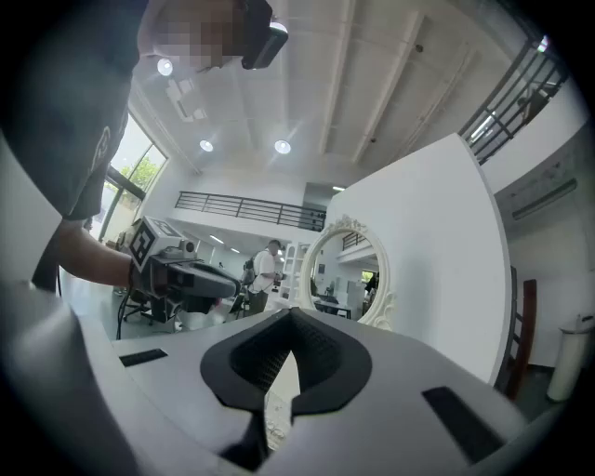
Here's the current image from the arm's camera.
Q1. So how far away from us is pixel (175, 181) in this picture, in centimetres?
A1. 383.7 cm

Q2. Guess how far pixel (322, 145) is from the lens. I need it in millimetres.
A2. 4098 mm

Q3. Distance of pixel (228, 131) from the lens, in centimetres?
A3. 366.9 cm

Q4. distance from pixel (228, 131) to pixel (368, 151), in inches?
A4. 186.3 in

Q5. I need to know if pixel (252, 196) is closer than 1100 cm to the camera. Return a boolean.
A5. true

